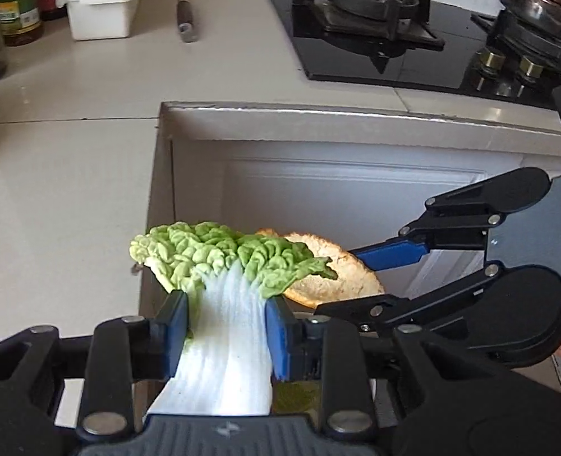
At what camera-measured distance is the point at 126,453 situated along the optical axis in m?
0.053

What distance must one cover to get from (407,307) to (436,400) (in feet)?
0.422

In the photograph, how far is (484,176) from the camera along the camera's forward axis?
0.665 metres

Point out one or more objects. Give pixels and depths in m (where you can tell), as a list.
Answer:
- peel (331, 273)
- cabinet door (345, 189): 0.651 m
- hob (401, 32): 0.634 m

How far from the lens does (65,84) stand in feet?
1.426

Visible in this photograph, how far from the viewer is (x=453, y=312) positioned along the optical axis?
0.180 m

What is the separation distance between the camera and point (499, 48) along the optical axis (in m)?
0.723

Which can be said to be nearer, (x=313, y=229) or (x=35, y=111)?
(x=35, y=111)

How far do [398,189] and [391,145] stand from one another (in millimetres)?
104

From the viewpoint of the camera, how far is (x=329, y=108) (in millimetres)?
477

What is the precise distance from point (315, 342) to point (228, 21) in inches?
24.52

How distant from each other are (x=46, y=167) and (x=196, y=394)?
30.9 cm

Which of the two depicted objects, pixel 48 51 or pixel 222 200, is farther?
pixel 222 200

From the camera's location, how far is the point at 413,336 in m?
0.098

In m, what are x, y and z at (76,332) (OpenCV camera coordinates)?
(-0.134, 0.072, 0.250)

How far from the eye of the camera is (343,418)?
0.064m

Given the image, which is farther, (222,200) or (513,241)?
(222,200)

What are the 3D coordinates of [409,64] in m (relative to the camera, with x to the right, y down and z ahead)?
(0.199, -0.239, 0.574)
